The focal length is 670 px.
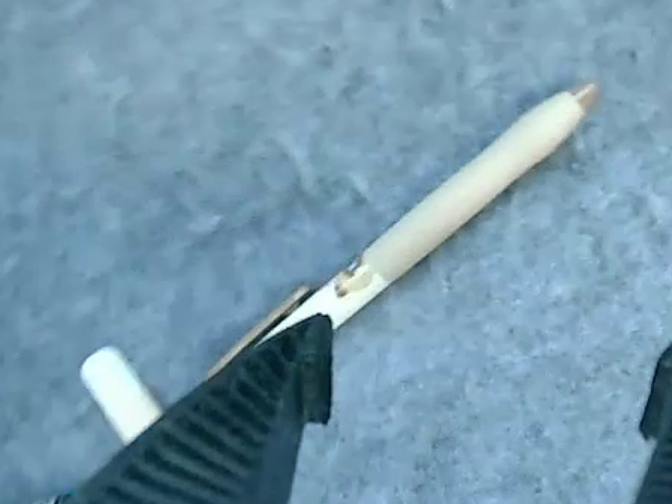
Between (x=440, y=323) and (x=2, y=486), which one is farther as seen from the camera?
(x=2, y=486)

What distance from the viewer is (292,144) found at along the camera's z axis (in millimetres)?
176

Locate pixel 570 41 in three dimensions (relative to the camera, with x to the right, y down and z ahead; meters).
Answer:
(0.056, -0.051, 0.156)

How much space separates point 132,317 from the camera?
0.650 ft

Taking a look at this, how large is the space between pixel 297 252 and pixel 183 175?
3.7 cm

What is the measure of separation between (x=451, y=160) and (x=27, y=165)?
11.7 centimetres

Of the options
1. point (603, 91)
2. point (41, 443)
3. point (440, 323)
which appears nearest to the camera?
point (603, 91)

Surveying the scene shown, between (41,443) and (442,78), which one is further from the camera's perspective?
(41,443)

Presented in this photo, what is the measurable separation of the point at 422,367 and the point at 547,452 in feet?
0.133

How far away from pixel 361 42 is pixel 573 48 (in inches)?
2.04

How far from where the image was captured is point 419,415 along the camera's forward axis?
0.188 metres

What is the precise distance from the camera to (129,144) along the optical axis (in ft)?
0.608

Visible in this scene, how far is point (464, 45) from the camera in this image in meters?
0.162

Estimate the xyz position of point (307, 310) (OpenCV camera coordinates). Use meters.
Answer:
(-0.007, 0.015, 0.181)

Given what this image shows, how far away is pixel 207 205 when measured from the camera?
0.607 ft

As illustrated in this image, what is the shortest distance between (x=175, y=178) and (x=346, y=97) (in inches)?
2.05

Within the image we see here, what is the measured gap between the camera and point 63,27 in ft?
0.595

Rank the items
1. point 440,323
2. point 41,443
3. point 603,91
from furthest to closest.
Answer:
point 41,443 → point 440,323 → point 603,91

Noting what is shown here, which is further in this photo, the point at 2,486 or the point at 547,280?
the point at 2,486

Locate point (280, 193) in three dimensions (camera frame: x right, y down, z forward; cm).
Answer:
(-1.5, -1.6, 18.0)

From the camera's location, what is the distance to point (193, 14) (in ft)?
0.568

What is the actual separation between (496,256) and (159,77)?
0.329 ft

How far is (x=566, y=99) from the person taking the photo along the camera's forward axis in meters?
0.153
